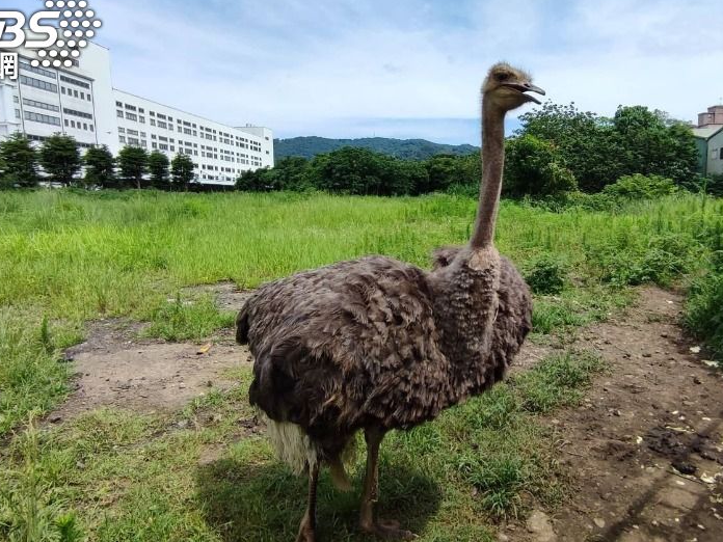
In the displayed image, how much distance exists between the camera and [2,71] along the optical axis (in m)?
25.1

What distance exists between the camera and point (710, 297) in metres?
4.86

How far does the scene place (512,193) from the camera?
1977 centimetres

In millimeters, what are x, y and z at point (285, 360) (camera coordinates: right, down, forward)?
(-289, 353, 2137)

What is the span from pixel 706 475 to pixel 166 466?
9.89ft

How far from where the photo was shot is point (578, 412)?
11.3 ft

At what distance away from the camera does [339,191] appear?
1485 inches

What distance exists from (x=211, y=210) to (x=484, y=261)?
13656mm

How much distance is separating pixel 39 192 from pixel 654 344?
745 inches

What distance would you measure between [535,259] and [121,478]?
5.73 metres

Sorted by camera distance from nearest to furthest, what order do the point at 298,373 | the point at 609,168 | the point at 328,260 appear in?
the point at 298,373 < the point at 328,260 < the point at 609,168

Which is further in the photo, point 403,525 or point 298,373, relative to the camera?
point 403,525

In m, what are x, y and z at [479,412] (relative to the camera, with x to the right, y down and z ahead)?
(0.78, 0.94, 3.40)

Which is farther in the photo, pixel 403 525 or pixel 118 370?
pixel 118 370

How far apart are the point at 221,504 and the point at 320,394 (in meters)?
1.15

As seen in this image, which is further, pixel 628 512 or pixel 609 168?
pixel 609 168

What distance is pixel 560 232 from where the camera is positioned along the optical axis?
9185mm

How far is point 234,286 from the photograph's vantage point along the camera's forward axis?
7159mm

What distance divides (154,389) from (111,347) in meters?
1.17

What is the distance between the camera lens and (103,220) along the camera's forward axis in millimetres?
11960

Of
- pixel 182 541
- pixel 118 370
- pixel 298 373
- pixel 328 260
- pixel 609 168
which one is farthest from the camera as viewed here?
pixel 609 168

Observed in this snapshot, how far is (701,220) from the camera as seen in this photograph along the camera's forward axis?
8.46 meters

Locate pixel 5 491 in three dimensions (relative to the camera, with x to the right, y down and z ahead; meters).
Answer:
(-1.70, 1.07, 2.84)
